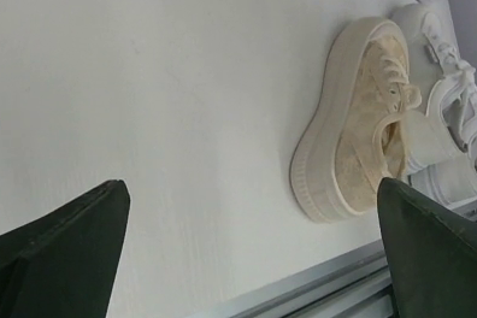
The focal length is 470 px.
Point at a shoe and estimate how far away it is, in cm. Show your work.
Location: (353, 141)
Edge pixels: (316, 108), (405, 139)
Span in pixels = √((405 − 316)² + (139 − 108)²) = 94 px
Actual span ≈ 9.1 cm
Depth = focal length × actual span ÷ span in pixels = 470 × 9.1 ÷ 94 = 45.5 cm
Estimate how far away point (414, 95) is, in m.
0.465
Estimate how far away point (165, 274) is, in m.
0.331
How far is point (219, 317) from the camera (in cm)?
35.6
